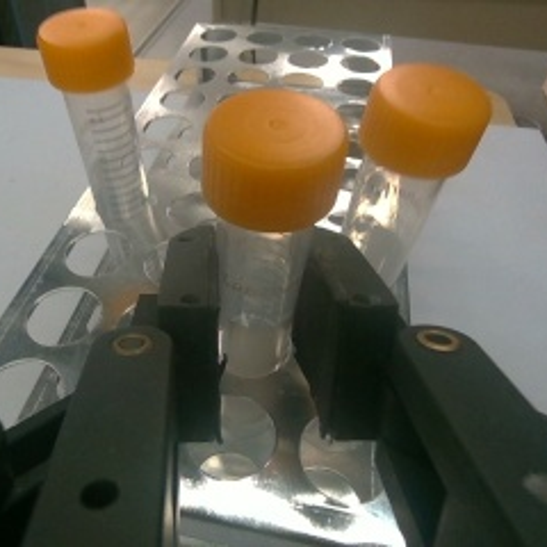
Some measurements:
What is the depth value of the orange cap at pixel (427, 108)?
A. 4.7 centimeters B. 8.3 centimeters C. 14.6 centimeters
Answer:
B
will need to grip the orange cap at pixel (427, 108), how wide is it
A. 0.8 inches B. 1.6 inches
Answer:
A
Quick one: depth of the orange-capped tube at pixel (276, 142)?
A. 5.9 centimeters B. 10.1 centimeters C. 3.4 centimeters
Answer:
A
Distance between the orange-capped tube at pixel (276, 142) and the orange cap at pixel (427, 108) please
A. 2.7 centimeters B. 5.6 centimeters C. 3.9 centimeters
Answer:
C
